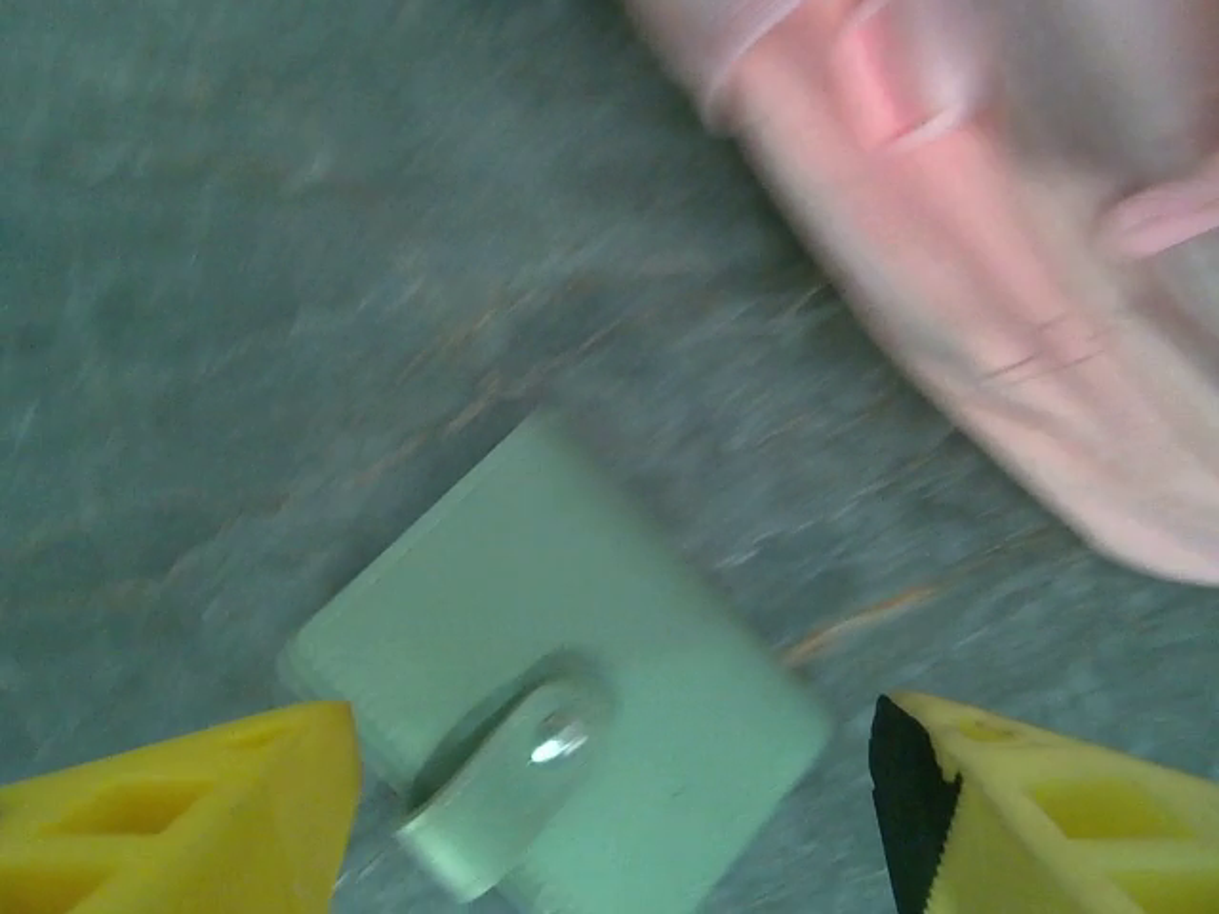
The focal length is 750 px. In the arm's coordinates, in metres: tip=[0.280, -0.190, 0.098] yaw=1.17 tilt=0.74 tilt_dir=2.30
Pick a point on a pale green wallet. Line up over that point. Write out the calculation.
Pale green wallet: at (585, 737)
Where the gripper would land: (495, 689)
Offset right in the image ≈ 0.020 m
Offset up in the image ≈ -0.010 m
Image right, in the arm's axes = (cos(yaw), sin(yaw)) = (cos(1.17), sin(1.17)) = (0.390, 0.921)
Image up, in the arm's axes = (-sin(yaw), cos(yaw)) = (-0.921, 0.390)
Move = offset right * image right + offset up * image up = 0.020 * (0.390, 0.921) + (-0.010) * (-0.921, 0.390) = (0.017, 0.015) m
Target = tip + move = (0.280, -0.190) + (0.017, 0.015) = (0.297, -0.175) m
Distance to move = sqrt(0.017^2 + 0.015^2) = 0.023 m
Already lined up (within 0.02 m)? 0.023 >= 0.02, so no
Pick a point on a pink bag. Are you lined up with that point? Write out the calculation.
Pink bag: at (997, 166)
Where the gripper would land: (495, 689)
Offset right in the image ≈ 0.098 m
Offset up in the image ≈ 0.110 m
Image right, in the arm's axes = (cos(yaw), sin(yaw)) = (cos(1.17), sin(1.17)) = (0.390, 0.921)
Image up, in the arm's axes = (-sin(yaw), cos(yaw)) = (-0.921, 0.390)
Move = offset right * image right + offset up * image up = 0.098 * (0.390, 0.921) + 0.110 * (-0.921, 0.390) = (-0.063, 0.133) m
Target = tip + move = (0.280, -0.190) + (-0.063, 0.133) = (0.217, -0.057) m
Distance to move = sqrt((-0.063)^2 + 0.133^2) = 0.147 m
Lined up (within 0.02 m)? 0.147 >= 0.02, so no
